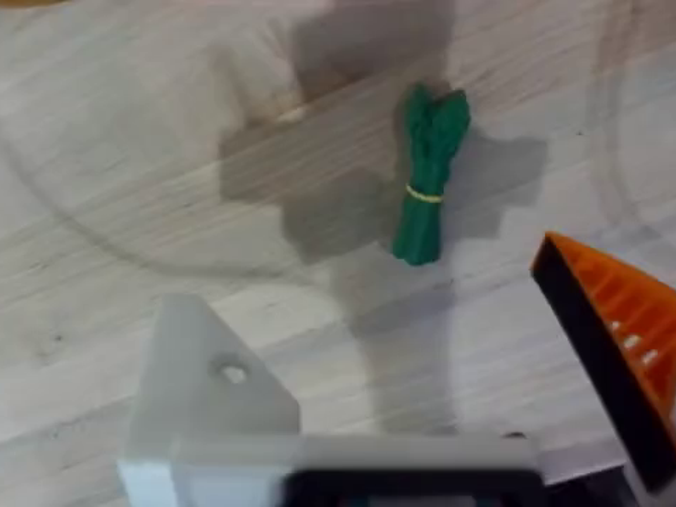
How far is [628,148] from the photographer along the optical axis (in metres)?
0.303

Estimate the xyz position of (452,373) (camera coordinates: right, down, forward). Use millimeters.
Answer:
(76, 80, 349)

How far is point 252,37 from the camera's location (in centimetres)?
26.6

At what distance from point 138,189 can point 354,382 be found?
7.29 inches

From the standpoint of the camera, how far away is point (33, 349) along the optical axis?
1.042 feet

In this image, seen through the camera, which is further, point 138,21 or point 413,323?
point 413,323

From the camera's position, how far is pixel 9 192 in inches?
11.08

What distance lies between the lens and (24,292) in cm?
30.3

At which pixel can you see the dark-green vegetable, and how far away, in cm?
(430, 178), 27.4 cm

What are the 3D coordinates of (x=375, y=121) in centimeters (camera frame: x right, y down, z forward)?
(2.0, -7.2, 28.6)

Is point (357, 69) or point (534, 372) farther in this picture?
point (534, 372)

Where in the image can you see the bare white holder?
[204, 387]

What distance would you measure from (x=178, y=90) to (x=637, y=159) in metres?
0.259

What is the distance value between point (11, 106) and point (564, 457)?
426 mm

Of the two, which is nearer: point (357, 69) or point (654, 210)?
point (357, 69)

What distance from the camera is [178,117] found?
0.276 metres

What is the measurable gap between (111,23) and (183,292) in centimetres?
15.4

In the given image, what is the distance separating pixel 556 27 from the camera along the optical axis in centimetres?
27.8

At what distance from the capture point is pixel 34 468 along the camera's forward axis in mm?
352
